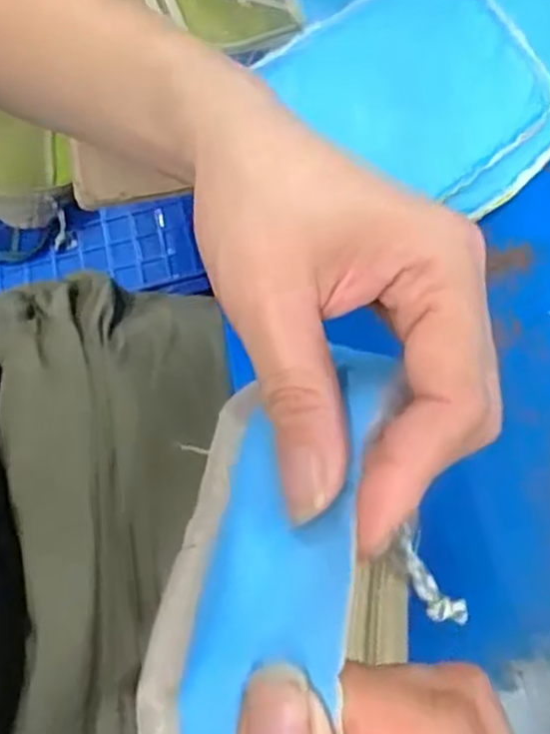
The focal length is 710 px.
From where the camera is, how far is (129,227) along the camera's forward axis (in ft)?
2.633

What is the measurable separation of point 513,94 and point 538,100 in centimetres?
1.8

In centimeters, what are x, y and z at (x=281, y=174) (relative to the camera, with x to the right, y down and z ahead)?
(0.2, -5.8, 20.6)

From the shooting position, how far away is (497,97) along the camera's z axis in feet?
1.398

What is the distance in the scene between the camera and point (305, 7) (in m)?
0.432

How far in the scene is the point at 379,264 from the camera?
197mm

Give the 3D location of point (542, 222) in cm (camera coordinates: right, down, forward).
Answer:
(17.3, -9.4, 43.7)

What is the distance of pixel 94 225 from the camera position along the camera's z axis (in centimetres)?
80.1

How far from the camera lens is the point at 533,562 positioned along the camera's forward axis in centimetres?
40.8

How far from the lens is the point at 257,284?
20.7 centimetres

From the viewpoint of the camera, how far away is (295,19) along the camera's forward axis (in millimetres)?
440

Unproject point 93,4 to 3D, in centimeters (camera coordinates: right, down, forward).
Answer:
(-7.0, -13.9, 25.5)

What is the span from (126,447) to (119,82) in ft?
0.805

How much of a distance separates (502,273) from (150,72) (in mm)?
276

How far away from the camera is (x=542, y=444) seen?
0.420 m
